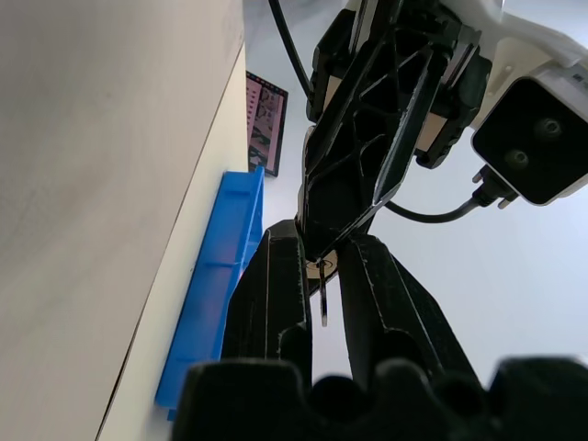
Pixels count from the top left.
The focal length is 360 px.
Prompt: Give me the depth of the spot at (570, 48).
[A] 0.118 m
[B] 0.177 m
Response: A

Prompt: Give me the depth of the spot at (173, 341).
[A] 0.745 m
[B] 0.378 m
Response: B

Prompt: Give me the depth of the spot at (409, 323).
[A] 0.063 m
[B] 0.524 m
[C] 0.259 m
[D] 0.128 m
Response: A

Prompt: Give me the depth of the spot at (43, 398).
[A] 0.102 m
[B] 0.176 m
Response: B

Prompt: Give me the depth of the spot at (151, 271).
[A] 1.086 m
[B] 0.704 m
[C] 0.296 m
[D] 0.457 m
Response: C

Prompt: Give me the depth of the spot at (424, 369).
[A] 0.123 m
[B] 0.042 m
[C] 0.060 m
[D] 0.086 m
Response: C

